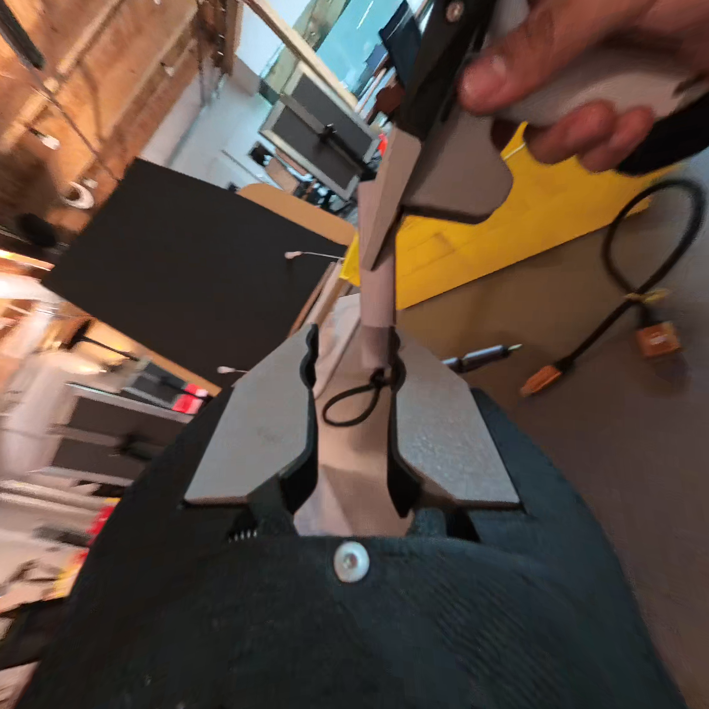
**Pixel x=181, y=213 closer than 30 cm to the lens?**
No

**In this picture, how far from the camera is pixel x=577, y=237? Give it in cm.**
25.5 cm

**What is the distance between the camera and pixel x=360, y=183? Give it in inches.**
6.3 in

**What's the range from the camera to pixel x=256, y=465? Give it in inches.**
2.8 in

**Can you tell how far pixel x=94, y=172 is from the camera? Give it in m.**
4.599 m

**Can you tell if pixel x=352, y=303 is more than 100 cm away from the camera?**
No

